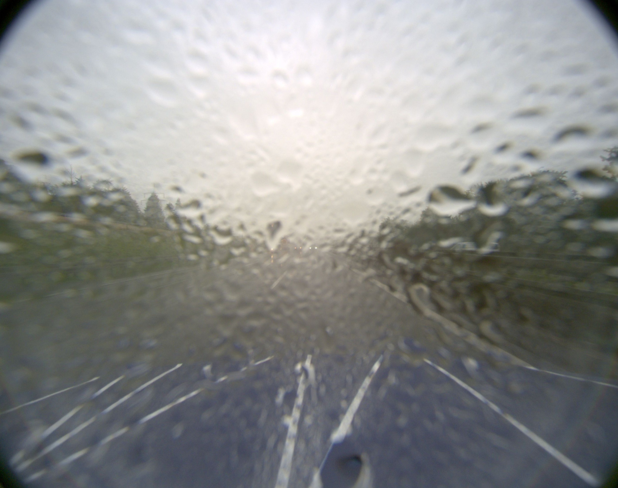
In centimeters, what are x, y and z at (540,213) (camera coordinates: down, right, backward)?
(-436, 3098, -2916)

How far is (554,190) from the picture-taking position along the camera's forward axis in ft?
93.1

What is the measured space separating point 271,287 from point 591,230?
32.7 metres

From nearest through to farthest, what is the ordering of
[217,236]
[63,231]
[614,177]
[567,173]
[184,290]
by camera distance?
[184,290] < [63,231] < [614,177] < [567,173] < [217,236]

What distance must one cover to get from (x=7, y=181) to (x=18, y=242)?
81.6 m

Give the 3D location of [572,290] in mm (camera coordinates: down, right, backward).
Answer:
(1288, 7717, -6389)

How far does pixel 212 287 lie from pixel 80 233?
18464 mm

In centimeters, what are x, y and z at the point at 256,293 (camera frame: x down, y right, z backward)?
(161, -185, -750)

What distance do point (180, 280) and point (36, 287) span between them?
18.5 ft

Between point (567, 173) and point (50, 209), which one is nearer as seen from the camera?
point (567, 173)

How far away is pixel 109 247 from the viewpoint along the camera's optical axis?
18.2 meters

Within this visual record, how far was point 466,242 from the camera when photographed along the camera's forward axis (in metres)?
40.1

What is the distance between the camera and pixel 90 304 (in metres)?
6.49

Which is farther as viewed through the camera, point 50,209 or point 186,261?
point 50,209

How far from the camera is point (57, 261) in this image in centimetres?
1308

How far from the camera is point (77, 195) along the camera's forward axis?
245ft

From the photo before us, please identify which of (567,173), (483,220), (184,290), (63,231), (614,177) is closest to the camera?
(184,290)

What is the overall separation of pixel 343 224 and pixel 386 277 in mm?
8744

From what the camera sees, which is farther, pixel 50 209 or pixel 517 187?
pixel 50 209

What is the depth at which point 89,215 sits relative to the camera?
78.0 metres

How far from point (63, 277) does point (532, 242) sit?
46399 mm

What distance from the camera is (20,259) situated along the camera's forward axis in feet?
38.7

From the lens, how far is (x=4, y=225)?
1420cm
